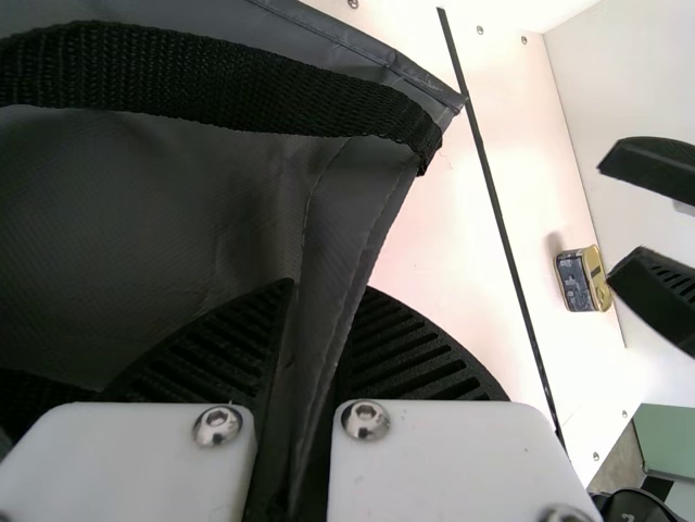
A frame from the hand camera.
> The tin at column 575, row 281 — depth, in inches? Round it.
25 in.
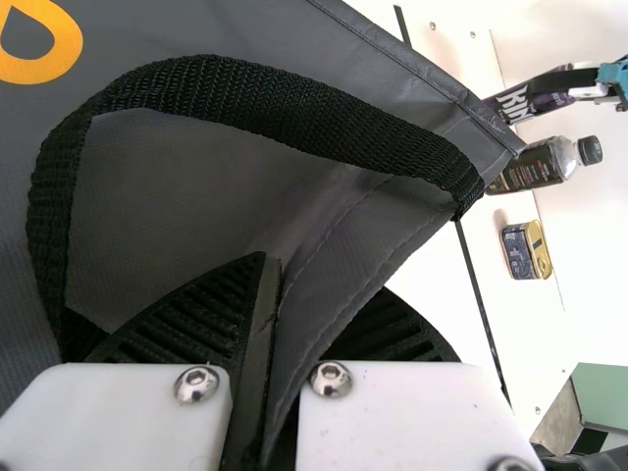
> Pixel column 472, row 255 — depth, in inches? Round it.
24 in.
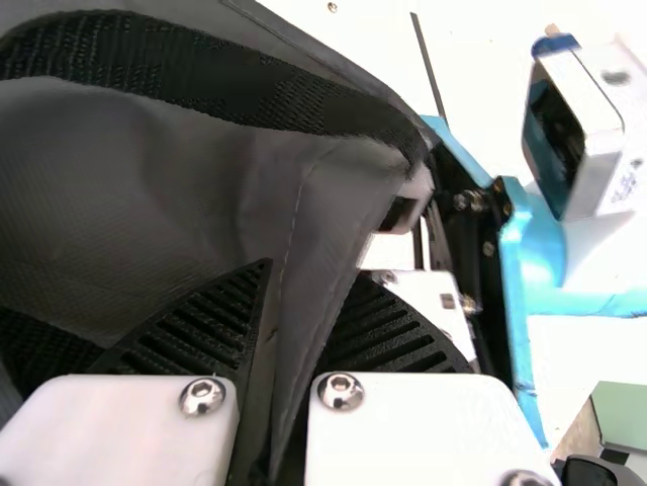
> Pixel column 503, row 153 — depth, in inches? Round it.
26 in.
